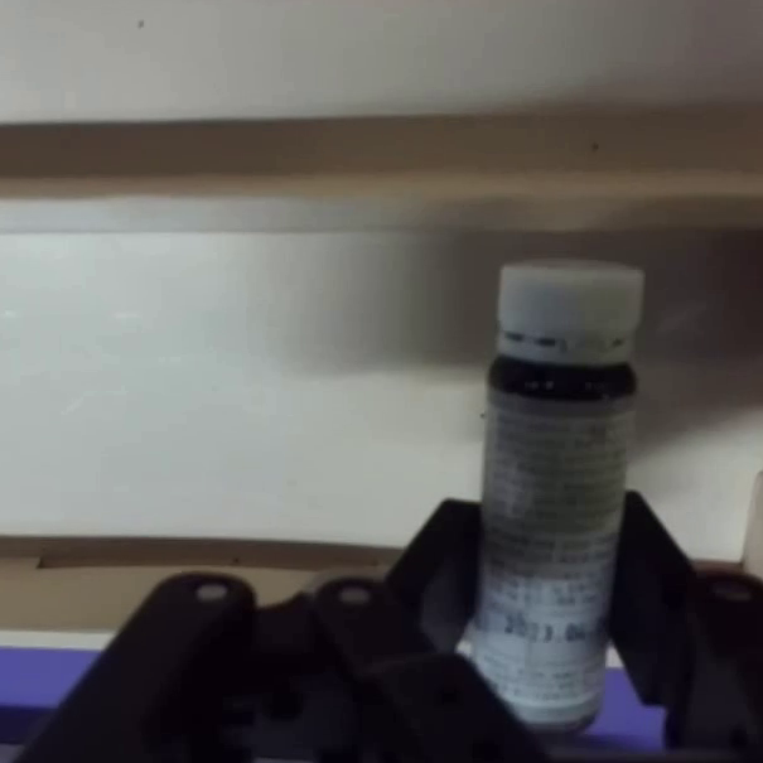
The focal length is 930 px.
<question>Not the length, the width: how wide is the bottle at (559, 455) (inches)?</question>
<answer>It's about 0.9 inches across.</answer>
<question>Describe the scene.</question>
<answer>A dark gripper is around a small bottle with a white cap and a pale label covered in print. Behind it is a plain whitish surface with brownish horizontal bands, and a strip of purple-blue runs along the bottom.</answer>
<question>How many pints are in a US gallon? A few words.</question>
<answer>Eight US pints</answer>
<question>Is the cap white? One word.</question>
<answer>Yes</answer>
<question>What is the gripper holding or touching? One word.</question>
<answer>Bottle</answer>
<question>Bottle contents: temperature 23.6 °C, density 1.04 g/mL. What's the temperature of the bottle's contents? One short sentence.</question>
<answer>The temperature of the bottle's contents is 23.6 °C.</answer>
